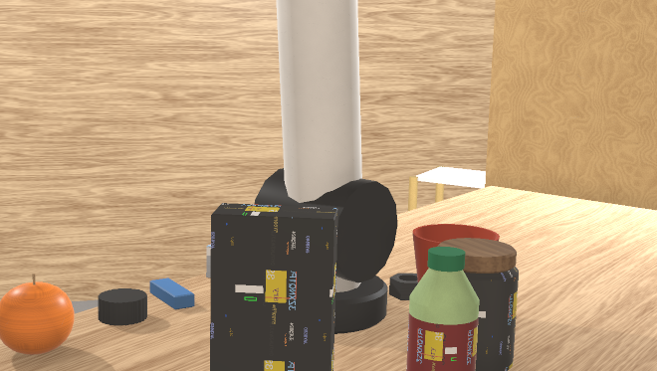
Let me know the depth of the bottle @ <442, 333>. Answer in a sentence.
It's roughly 765 mm from the lens.
How far does the camera sit from the block @ <172, 293>? Tell me briefly.
Estimated at 1026 mm.
What's the distance from my viewpoint to the cap @ <122, 306>? Answer in a sentence.
It's roughly 967 mm from the lens.
